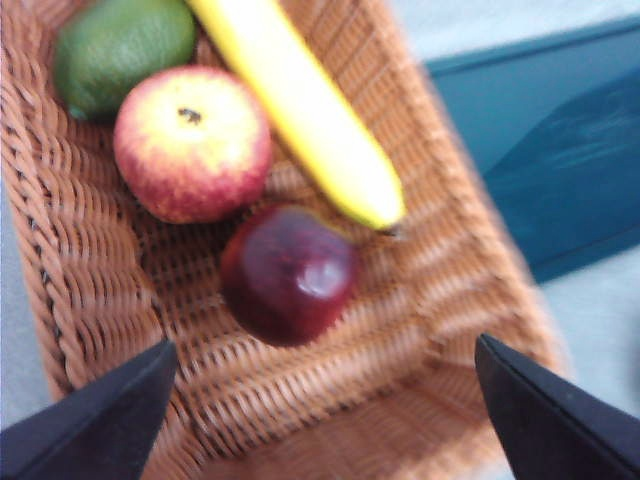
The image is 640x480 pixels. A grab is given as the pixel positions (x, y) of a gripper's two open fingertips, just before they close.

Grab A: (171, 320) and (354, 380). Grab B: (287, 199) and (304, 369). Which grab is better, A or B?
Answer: B

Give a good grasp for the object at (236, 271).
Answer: [[202, 242], [361, 319]]

